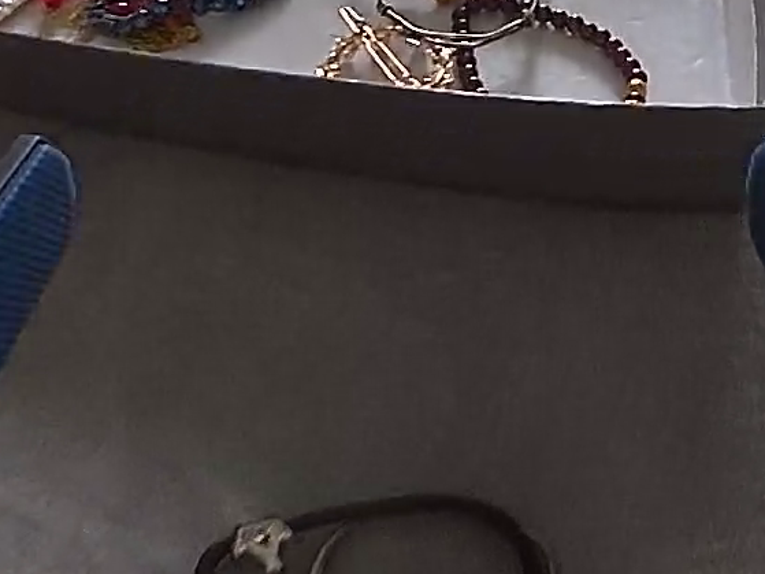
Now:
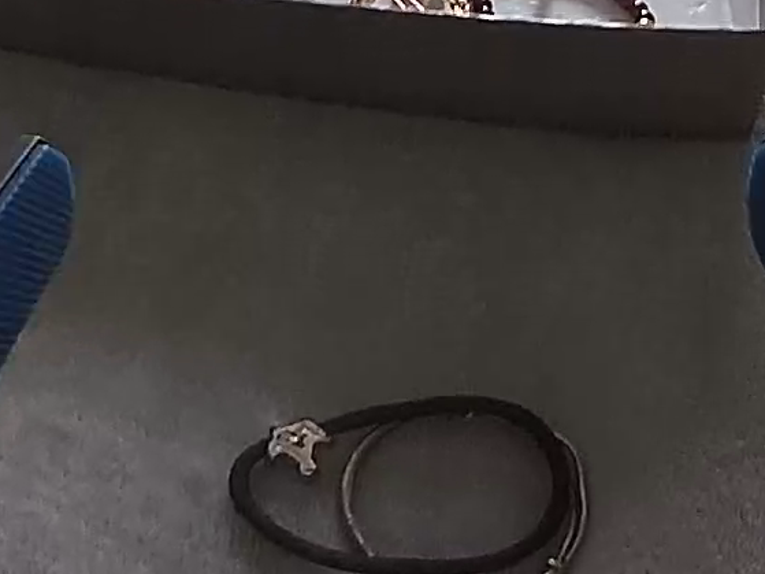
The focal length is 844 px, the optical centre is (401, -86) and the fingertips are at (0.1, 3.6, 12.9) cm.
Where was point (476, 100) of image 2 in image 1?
[459, 168]
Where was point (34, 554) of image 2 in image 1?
out of view
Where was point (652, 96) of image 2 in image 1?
[642, 166]
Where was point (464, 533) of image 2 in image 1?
out of view
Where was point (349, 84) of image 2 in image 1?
[326, 149]
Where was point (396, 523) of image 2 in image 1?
out of view
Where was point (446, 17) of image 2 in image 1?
[428, 79]
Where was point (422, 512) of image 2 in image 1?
out of view
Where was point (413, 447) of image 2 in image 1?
[382, 546]
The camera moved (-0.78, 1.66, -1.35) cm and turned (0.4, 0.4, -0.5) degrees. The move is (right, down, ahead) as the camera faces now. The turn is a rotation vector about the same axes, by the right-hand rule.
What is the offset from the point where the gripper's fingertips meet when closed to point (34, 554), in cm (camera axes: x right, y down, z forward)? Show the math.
Match in image 1: out of view, so can't triangulate
Depth by eye ~ 11.0 cm
Right of the camera ~ -6.7 cm
Down from the camera ~ 11.7 cm
From the fingertips = (right, down, depth) - fingertips = (-6.7, 11.7, 11.0) - (0.1, 3.6, 12.9) = (-6.8, 8.1, -1.9) cm
Between the fingers? no
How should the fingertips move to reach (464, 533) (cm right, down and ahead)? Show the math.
Match in image 1: out of view, so can't triangulate
Depth by eye ~ 12.0 cm
Right of the camera ~ 1.1 cm
Down from the camera ~ 11.0 cm
From the fingertips = (right, down, depth) - fingertips = (1.1, 11.0, 12.0) - (0.1, 3.6, 12.9) = (1.0, 7.4, -0.9) cm
Between the fingers? no
